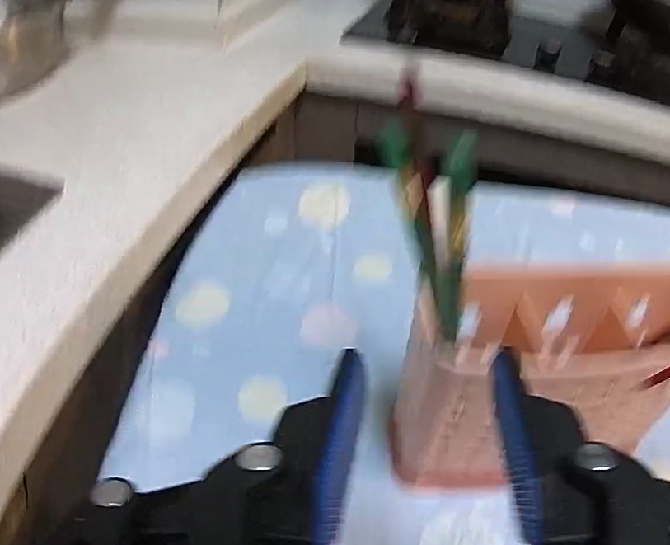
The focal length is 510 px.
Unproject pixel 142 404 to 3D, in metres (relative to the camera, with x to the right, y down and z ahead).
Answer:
(-0.142, 0.096, 0.342)

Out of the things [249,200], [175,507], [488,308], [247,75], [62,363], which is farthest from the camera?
[247,75]

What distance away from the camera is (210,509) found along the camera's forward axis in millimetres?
71

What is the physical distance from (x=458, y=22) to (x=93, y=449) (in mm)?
860

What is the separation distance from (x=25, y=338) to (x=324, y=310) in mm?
237

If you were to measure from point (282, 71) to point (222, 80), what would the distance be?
0.083m

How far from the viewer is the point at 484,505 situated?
29.6 centimetres

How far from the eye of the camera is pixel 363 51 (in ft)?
2.334

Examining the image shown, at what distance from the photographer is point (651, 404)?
0.248 meters

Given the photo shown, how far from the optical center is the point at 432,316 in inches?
8.47

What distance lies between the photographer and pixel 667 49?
2.389 ft

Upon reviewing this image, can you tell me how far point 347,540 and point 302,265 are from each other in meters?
0.244

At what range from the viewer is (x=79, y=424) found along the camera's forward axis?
0.350m

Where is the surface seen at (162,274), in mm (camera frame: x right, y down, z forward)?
(-163, 4, 459)

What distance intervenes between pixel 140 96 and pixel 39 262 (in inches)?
11.92

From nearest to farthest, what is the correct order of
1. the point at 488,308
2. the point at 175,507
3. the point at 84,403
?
the point at 175,507
the point at 488,308
the point at 84,403

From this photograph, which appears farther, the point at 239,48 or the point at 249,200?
the point at 239,48

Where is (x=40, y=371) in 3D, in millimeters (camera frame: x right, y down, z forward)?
(-196, 67, 289)

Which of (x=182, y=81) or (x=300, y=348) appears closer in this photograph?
(x=300, y=348)

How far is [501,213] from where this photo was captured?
0.494 meters

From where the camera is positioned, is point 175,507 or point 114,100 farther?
point 114,100

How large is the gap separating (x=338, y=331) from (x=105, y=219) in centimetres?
21.6

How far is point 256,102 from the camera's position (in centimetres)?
56.3
